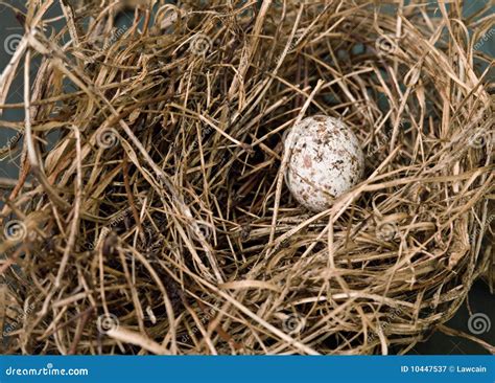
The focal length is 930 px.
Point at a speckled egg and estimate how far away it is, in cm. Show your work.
Pixel: (322, 161)
Edge pixels: (315, 210), (327, 116)
Size in the image = √((327 - 315)² + (210 - 116)²) = 95 px
True size ≈ 2.0 cm
Depth = focal length · true size / size in the image = 930 · 2.0 / 95 = 19.6 cm
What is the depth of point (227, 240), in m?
0.201
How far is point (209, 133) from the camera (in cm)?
20.6
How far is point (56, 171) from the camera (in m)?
0.185
